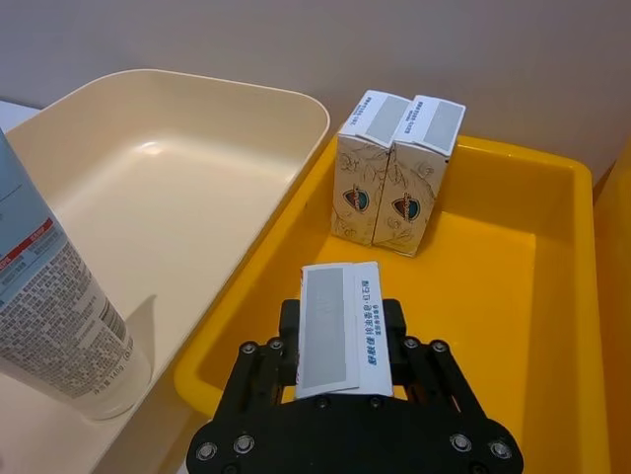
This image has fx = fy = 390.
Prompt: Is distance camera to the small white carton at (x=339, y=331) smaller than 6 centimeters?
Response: no

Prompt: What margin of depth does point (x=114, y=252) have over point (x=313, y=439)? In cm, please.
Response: 21.6 centimeters

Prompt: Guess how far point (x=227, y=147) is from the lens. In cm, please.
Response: 39.5 centimeters

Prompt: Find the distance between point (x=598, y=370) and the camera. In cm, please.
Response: 17.0 centimeters

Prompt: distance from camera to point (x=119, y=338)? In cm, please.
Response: 21.3 centimeters

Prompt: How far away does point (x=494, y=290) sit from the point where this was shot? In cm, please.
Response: 28.0 centimeters

